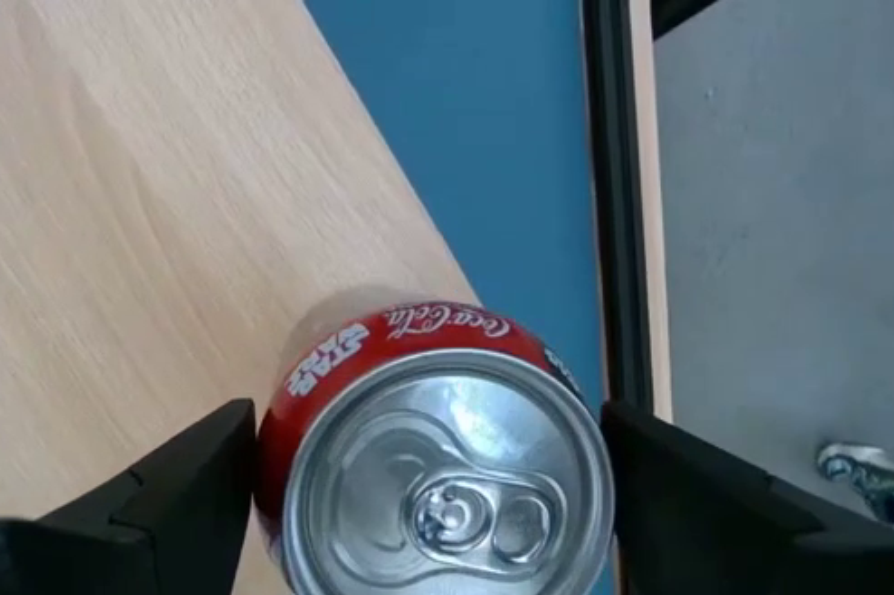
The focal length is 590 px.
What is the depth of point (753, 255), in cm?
122.8
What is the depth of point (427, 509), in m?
0.089
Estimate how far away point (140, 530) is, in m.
0.061
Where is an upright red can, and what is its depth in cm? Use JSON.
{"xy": [429, 460], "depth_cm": 8.9}
